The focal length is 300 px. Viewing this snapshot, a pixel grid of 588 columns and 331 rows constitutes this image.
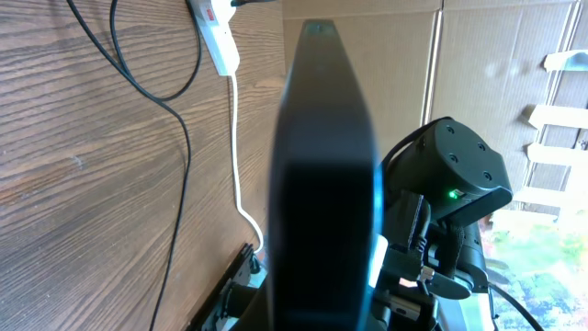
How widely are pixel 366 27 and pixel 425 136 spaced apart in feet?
2.58

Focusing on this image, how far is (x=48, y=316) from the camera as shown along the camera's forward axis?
0.30m

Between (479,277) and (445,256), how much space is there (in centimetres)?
4.6

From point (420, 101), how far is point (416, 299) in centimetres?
84.1

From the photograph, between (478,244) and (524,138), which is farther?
(524,138)

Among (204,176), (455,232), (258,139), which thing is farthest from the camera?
(258,139)

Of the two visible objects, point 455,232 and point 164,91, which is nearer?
point 455,232

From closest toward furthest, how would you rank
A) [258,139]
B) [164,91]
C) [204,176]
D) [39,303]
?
[39,303] < [164,91] < [204,176] < [258,139]

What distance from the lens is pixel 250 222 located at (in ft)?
2.52

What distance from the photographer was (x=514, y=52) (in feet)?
2.68

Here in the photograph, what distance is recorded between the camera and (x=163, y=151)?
0.44 m

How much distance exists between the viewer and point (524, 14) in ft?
2.57

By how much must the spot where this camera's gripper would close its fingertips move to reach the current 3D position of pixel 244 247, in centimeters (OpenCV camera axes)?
(-12.3, 16.8, 64.5)

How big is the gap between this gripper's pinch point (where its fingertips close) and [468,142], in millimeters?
180

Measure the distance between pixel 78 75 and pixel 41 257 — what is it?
18.7 cm

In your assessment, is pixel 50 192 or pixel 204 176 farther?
pixel 204 176

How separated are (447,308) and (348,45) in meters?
0.78

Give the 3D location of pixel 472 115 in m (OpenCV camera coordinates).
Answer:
(0.538, -0.153, 0.896)

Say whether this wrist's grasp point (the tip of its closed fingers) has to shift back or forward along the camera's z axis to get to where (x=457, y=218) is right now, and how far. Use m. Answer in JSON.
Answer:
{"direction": "forward", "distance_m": 0.139}

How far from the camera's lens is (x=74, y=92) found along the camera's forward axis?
308 mm

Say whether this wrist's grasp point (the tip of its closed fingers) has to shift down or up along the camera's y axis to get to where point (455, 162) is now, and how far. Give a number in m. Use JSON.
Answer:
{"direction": "up", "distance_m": 0.036}

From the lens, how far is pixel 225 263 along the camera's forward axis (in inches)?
25.66

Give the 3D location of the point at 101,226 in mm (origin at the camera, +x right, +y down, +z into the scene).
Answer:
(-228, 71, 350)

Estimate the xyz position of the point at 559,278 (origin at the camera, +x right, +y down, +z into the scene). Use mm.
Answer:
(901, 382, 1009)

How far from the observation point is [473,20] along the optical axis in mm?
812

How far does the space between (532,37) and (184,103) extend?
2.981ft

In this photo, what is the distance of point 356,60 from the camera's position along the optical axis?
3.005 ft
